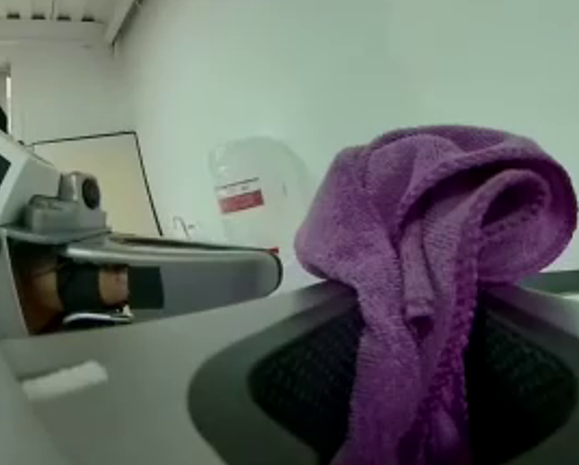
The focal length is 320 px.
Of point (245,191) and point (223,273), is the latter farther from the camera? No
Please verify whether the lens is less than 41cm from point (435,24). No
Guess how far point (318,251) is from the lens. (in cm) 11
Depth check: which is nearer the camera, point (353,113) or point (152,133)? point (353,113)
depth from camera for point (342,40)
(in cm) 99
How far are point (152,133) and point (223,273) from each other, in cm? 292
